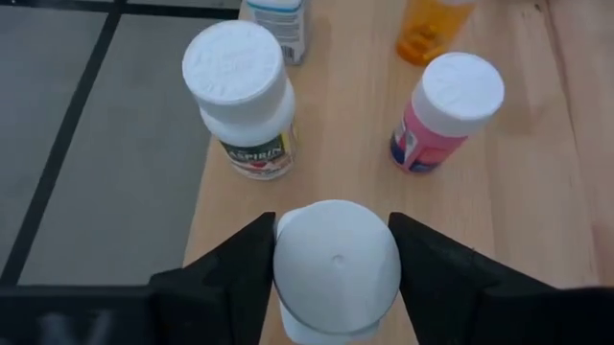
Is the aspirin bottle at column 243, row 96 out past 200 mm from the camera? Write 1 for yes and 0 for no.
0
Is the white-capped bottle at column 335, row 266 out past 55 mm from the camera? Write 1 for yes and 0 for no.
1
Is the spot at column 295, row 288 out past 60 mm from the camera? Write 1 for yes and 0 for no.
1
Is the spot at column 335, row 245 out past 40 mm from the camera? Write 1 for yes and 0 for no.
1
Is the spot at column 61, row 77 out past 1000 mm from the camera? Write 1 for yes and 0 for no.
1
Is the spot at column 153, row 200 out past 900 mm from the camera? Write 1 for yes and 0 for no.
1
